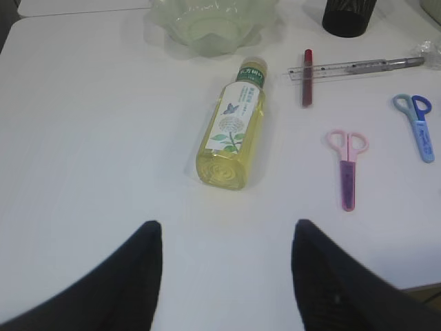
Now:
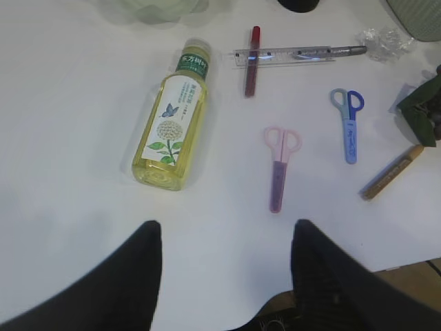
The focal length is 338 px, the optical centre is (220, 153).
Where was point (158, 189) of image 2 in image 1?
[221, 189]
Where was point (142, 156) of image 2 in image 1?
[206, 146]
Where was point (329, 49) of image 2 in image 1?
[384, 62]
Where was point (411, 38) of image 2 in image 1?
out of view
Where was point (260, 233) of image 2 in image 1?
[334, 231]
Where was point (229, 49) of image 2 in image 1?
[283, 70]
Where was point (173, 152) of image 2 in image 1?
[235, 142]
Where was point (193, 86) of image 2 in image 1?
[252, 89]
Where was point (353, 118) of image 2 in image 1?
[422, 119]
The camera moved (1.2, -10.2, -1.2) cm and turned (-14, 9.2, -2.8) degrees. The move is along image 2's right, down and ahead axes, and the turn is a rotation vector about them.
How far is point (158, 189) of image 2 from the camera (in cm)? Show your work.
Match in image 1: (221, 189)
Lens distortion: small
Without the rotation = (221, 189) rotated by (14, -9.2, 2.8) degrees = (166, 104)
Disparity in y = 104 − 189 = -85 px
Pixels from centre = 104 − 153 = -49 px
Depth = (focal length × move down − pixels from centre × move ahead) ÷ disparity = (338 × (-10.2) − (-49) × (-1.2)) ÷ (-85) = (-3447.6 − 58.8) ÷ (-85) = -3506.4 ÷ (-85) = 41.3 cm
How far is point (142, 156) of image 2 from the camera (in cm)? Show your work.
Match in image 1: (206, 146)
Lens distortion: small
Without the rotation = (206, 146) rotated by (14, -9.2, 2.8) degrees = (151, 58)
Disparity in y = 58 − 156 = -98 px
Pixels from centre = 58 − 153 = -95 px
Depth = (focal length × move down − pixels from centre × move ahead) ÷ disparity = (338 × (-10.2) − (-95) × (-1.2)) ÷ (-98) = (-3447.6 − 114) ÷ (-98) = -3561.6 ÷ (-98) = 36.3 cm
